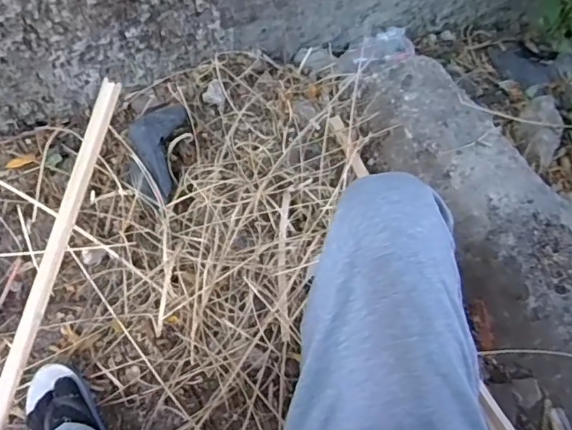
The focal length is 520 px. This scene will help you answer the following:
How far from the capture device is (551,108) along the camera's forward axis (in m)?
1.22

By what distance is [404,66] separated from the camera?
1.05 metres

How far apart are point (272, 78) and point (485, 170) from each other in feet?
1.52

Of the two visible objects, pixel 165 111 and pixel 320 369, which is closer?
pixel 320 369

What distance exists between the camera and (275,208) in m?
0.94

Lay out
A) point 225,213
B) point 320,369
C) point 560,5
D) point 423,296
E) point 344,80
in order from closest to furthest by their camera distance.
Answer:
1. point 423,296
2. point 320,369
3. point 225,213
4. point 344,80
5. point 560,5

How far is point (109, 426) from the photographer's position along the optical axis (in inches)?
32.50

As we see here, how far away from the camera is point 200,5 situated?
93.9 centimetres

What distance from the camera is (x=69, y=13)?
80.8 centimetres

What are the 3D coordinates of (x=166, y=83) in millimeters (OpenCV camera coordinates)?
(-233, -256, 1006)

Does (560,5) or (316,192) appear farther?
(560,5)

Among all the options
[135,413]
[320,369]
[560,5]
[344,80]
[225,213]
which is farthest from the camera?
[560,5]

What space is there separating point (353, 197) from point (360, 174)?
469 mm

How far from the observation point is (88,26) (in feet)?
2.78

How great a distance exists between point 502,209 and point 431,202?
17.36 inches

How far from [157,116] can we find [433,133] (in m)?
0.51

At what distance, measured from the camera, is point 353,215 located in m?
0.52

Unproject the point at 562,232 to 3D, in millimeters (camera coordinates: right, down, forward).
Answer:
(462, 29, 886)

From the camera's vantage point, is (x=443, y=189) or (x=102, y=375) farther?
(x=443, y=189)

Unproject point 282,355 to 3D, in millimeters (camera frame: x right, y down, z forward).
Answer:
(-7, 234, 876)

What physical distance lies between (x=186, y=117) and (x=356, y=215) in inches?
21.66

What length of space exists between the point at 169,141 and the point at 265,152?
182 mm

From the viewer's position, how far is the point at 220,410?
836 mm
